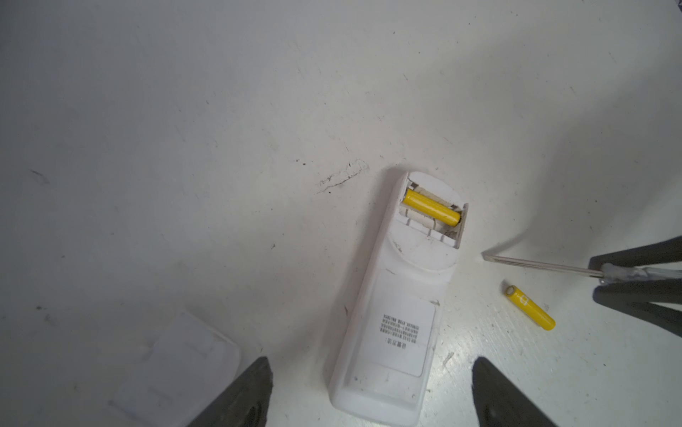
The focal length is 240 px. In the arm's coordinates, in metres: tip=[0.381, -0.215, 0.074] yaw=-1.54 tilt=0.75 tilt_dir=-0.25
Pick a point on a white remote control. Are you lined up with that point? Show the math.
White remote control: pixel (399, 315)
Where the gripper would land if lowered vertically: (345, 349)
Offset right in the picture ≈ 0.033 m
Offset up in the picture ≈ 0.018 m
Picture right, in the arm's axes = (cos(yaw), sin(yaw)) = (cos(-1.54), sin(-1.54)) = (0.031, -1.000)
Picture up, in the arm's axes = (-sin(yaw), cos(yaw)) = (1.000, 0.031)
Move = offset right × picture right + offset up × picture up = 0.033 × (0.031, -1.000) + 0.018 × (1.000, 0.031) = (0.019, -0.032) m
Target = tip + move = (0.381, -0.215) + (0.019, -0.032) = (0.400, -0.247) m
Distance to move = √(0.019² + (-0.032)²) = 0.037 m
Lined up (within 0.02 m)? 0.037 ≥ 0.02, so no
